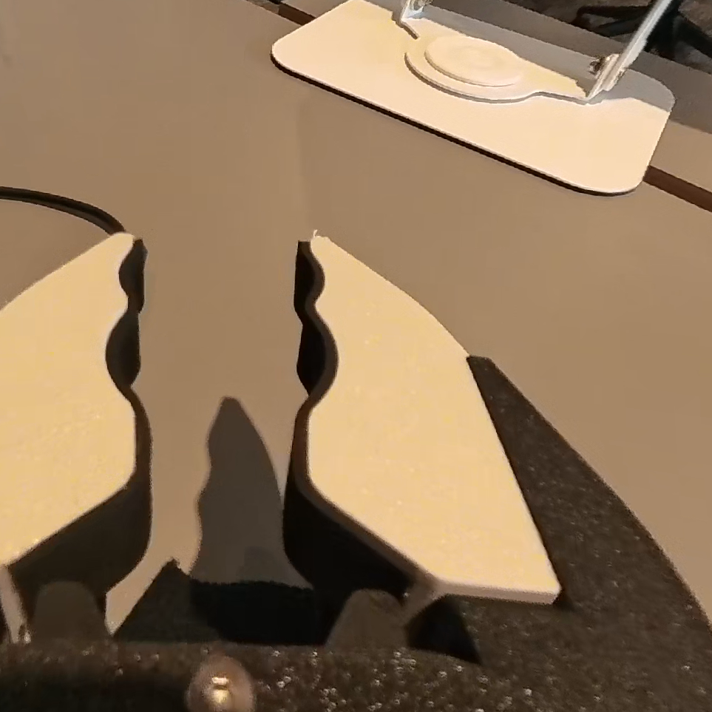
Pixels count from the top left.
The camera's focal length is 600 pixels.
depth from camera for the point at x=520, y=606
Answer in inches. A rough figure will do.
3 inches
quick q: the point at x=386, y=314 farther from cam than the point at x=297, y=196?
no
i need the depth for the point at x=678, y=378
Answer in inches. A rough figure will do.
10 inches
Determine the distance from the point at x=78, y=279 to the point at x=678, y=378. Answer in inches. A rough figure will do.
9 inches
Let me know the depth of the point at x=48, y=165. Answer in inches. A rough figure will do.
10 inches
